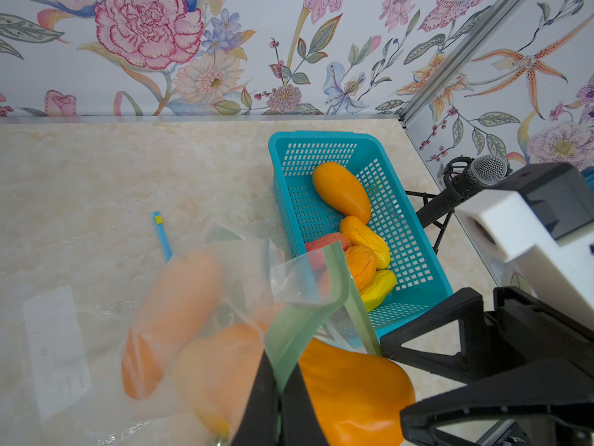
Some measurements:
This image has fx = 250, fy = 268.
Depth comparison of the blue strip at pixel (161, 235) and the spot at pixel (254, 44): the farther is the spot at pixel (254, 44).
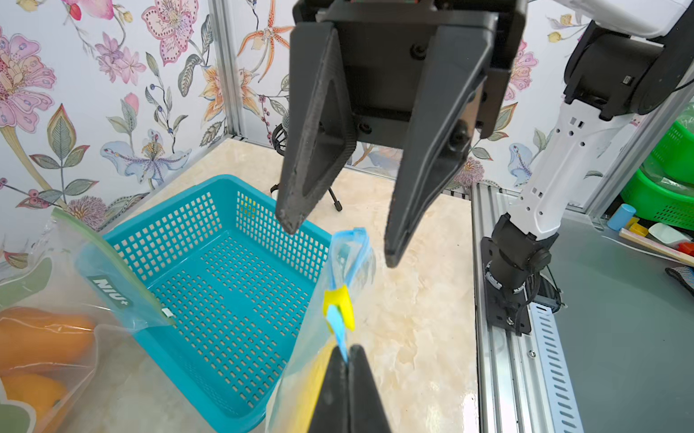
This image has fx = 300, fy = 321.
Depth comparison of the spot at pixel (614, 92) and the spot at pixel (613, 170): the farther is the spot at pixel (613, 170).
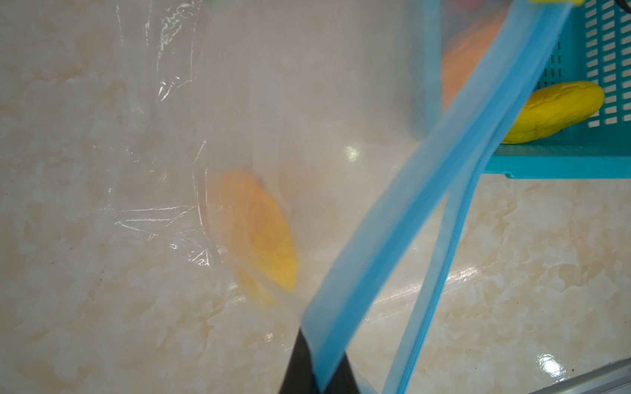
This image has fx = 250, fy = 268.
Depth comparison of the spot at pixel (382, 120) and the spot at pixel (524, 167): the farther is the spot at pixel (382, 120).
